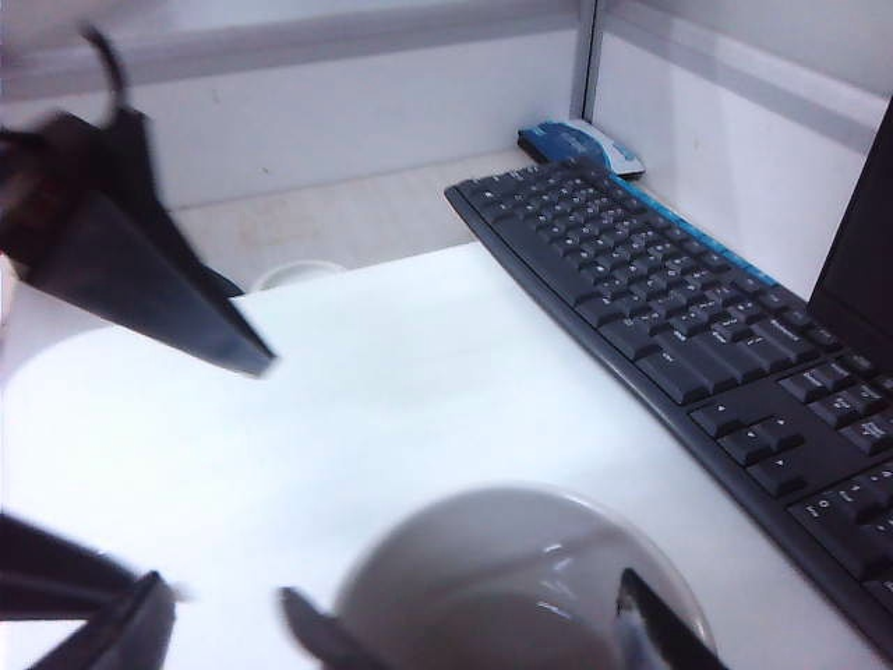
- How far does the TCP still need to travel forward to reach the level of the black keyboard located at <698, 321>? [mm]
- 265 millimetres.
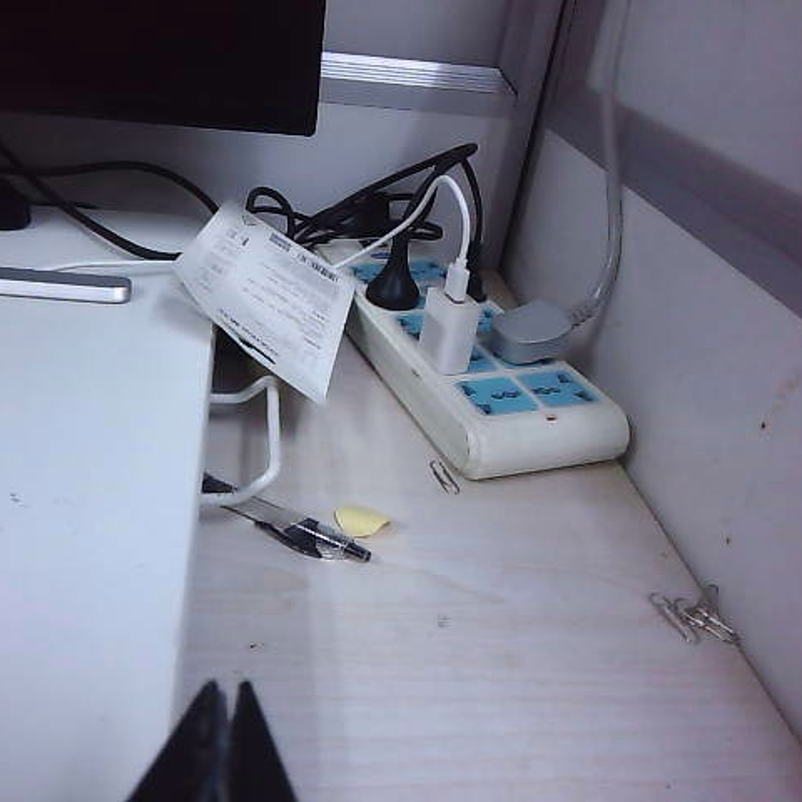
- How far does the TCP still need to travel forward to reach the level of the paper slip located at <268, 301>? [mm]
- 341 millimetres.
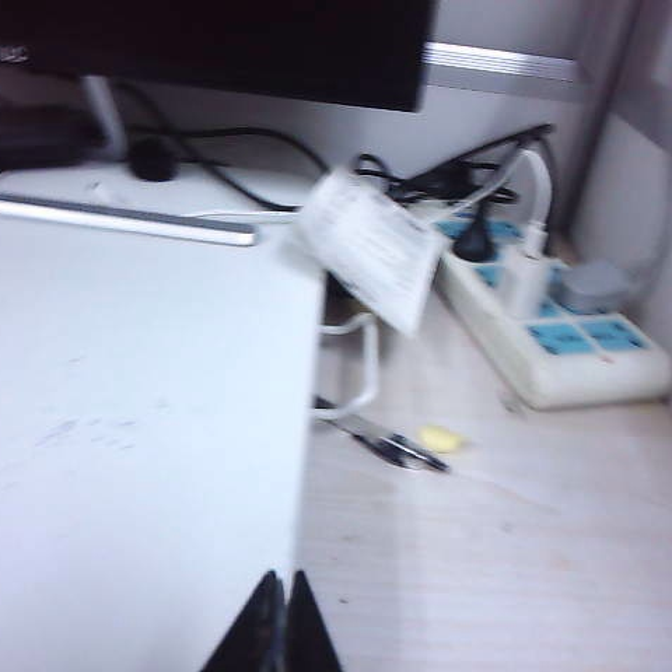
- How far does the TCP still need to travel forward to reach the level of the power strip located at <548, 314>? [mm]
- 318 millimetres.
